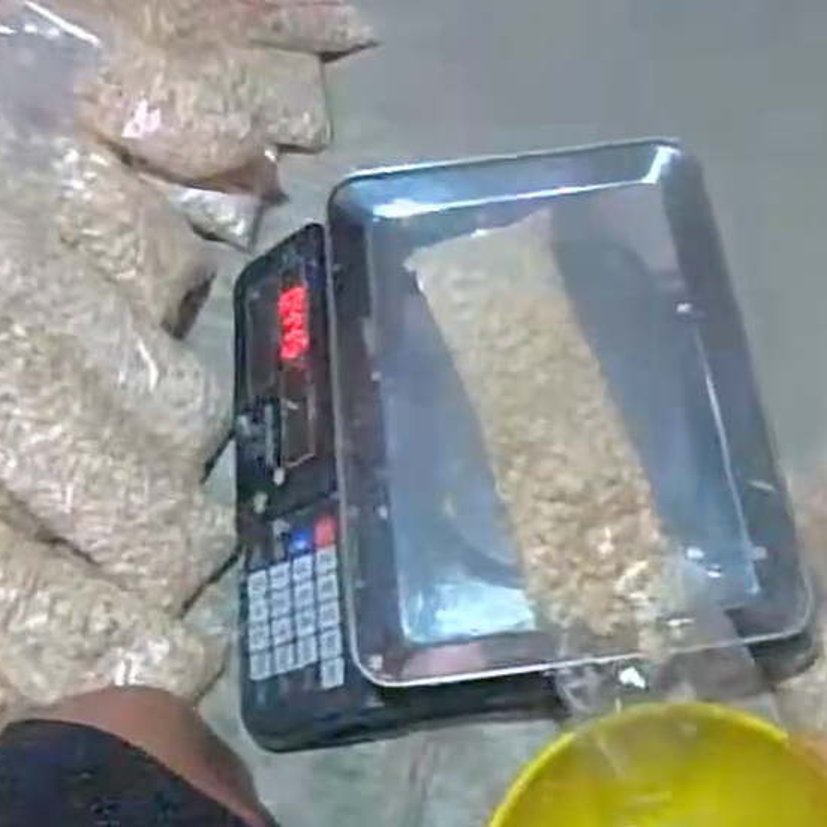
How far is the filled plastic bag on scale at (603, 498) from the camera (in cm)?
56.9
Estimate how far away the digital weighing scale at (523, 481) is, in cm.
64.0
